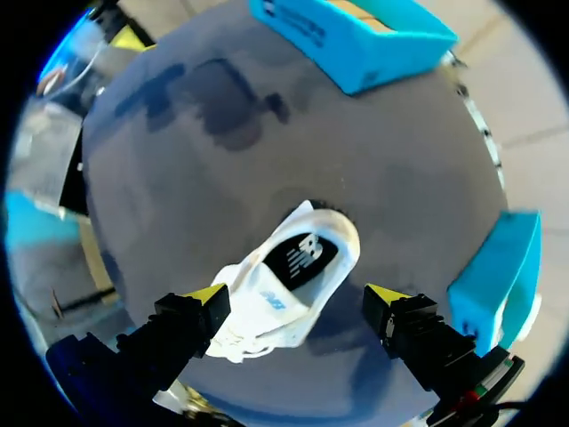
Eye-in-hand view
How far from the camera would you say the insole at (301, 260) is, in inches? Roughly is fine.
9 inches
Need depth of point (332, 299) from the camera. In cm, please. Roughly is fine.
27 centimeters
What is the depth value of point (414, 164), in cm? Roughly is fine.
26 centimeters
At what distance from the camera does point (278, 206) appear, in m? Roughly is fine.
0.26 meters
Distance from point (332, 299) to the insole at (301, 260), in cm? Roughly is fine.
10 centimeters
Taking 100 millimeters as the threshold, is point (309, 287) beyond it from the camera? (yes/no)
yes
